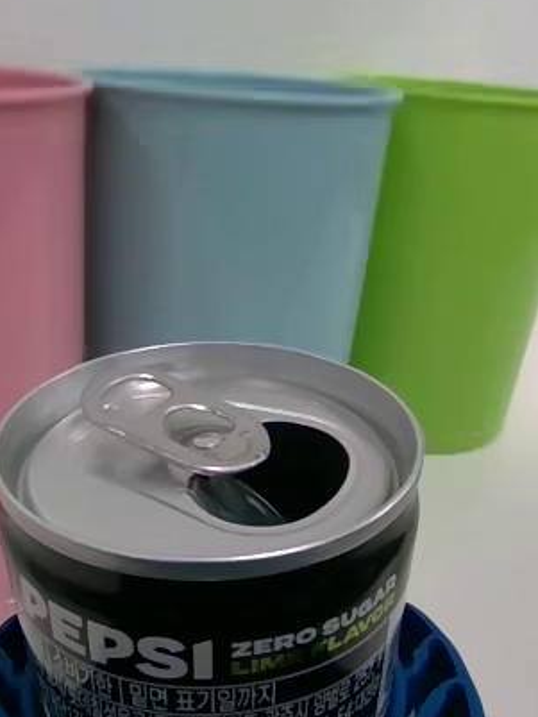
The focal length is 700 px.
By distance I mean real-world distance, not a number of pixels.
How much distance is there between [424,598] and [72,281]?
225 millimetres

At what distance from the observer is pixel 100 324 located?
0.342 m

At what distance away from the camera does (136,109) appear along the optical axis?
28.7 cm

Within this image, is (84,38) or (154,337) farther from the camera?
(84,38)

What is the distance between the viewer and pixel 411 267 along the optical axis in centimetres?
41.6

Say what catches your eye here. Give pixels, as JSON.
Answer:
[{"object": "can", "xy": [213, 589]}]

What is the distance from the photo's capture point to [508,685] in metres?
0.302

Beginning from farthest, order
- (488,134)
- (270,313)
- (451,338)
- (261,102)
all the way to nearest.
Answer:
(451,338) → (488,134) → (270,313) → (261,102)

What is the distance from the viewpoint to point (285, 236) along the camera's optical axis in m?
0.311

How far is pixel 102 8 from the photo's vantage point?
39.0 cm

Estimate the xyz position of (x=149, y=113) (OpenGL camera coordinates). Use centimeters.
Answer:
(-4.9, 10.0, -28.5)

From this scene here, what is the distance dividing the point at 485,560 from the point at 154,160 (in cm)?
26.4

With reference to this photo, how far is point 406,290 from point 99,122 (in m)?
0.207

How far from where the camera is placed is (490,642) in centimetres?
32.4

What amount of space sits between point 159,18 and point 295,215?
18.8 cm

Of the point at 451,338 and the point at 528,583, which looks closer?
the point at 528,583

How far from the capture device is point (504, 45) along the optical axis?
1.913ft

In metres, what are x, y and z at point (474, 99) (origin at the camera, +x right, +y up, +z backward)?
(0.106, 0.135, -0.375)
